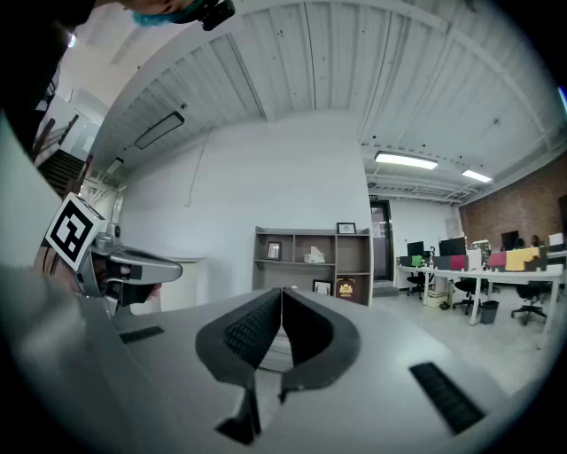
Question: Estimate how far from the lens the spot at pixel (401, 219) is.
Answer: 303.8 cm

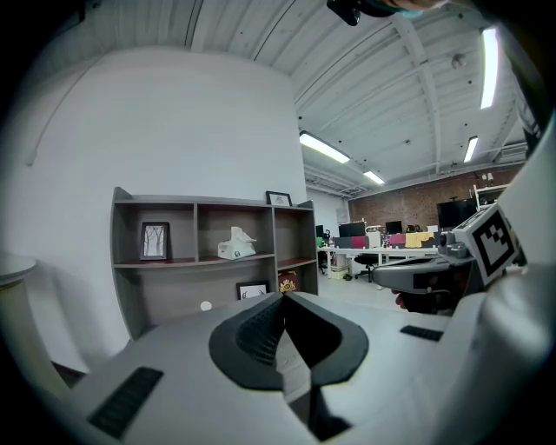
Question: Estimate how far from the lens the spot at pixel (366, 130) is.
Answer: 183.6 cm

